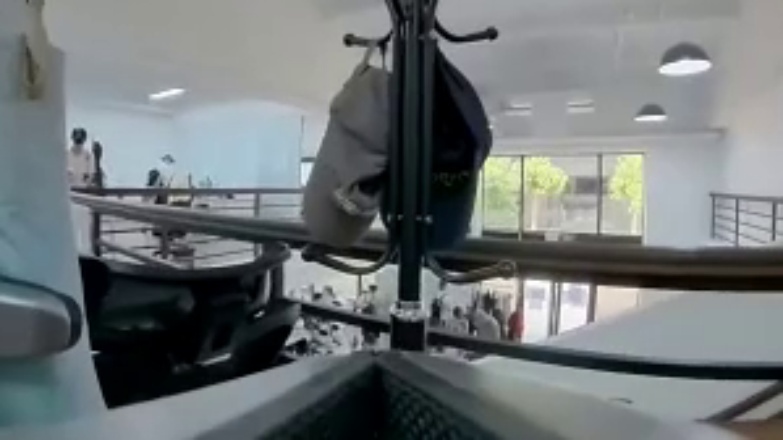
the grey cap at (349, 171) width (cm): 9.5
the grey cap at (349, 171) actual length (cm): 27.3
